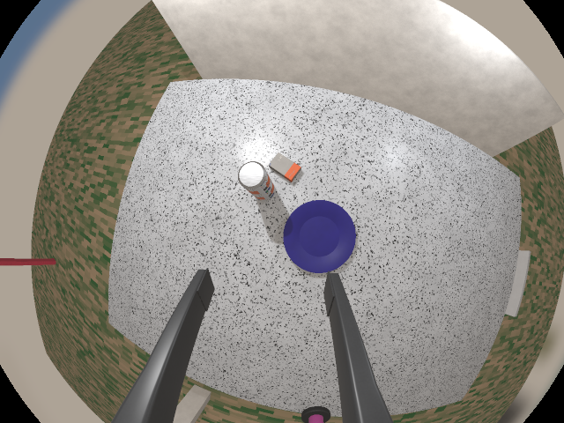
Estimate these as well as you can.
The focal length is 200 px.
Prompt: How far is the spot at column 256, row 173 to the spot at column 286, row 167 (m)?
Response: 0.13 m

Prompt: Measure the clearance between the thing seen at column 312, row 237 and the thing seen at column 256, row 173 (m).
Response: 0.06 m

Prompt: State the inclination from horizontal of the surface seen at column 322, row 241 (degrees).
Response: 0°

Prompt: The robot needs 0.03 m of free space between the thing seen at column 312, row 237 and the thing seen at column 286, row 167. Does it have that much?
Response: yes

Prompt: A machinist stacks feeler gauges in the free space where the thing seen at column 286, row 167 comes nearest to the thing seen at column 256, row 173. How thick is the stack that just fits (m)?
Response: 0.03 m

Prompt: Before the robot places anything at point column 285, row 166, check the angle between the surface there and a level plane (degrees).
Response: 0°

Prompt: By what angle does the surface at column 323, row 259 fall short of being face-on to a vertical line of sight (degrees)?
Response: 22°

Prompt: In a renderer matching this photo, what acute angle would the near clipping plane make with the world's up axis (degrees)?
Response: 81°

